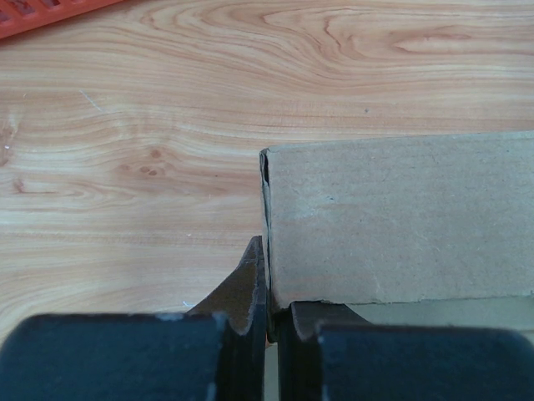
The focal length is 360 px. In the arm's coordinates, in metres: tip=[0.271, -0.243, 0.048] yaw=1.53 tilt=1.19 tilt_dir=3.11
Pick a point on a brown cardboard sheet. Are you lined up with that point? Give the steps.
Brown cardboard sheet: at (411, 219)
Where the gripper would land if lowered straight down: (273, 246)
Offset right in the image ≈ 0.040 m
Offset up in the image ≈ -0.001 m
Image right, in the arm's axes = (cos(yaw), sin(yaw)) = (cos(1.53), sin(1.53)) = (0.041, 0.999)
Image up, in the arm's axes = (-sin(yaw), cos(yaw)) = (-0.999, 0.041)
Move = offset right × image right + offset up × image up = 0.040 × (0.041, 0.999) + (-0.001) × (-0.999, 0.041) = (0.003, 0.040) m
Target = tip + move = (0.271, -0.243) + (0.003, 0.040) = (0.274, -0.203) m
Length of the move = √(0.003² + 0.040²) = 0.040 m
Lined up (within 0.02 m)? 0.040 ≥ 0.02, so no
